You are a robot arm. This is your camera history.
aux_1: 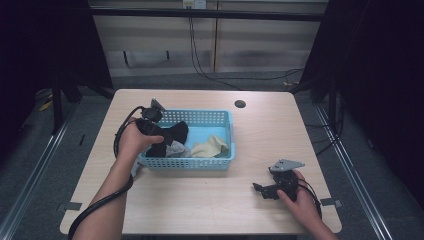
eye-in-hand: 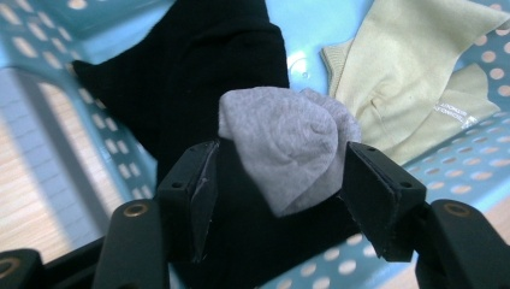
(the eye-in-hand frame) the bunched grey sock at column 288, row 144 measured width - 7.8 cm
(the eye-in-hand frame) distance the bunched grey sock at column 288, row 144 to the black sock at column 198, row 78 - 7.2 cm
